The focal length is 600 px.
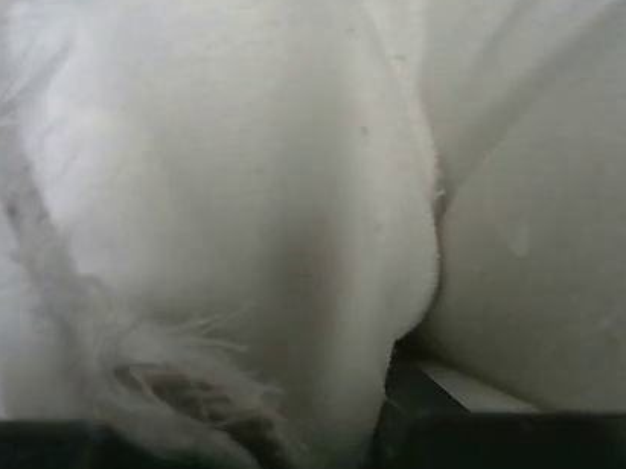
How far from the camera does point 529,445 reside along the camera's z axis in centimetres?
3.3

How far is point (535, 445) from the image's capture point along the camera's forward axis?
0.107 ft

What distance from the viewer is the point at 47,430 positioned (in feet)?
0.11

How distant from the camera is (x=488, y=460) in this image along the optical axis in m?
0.03
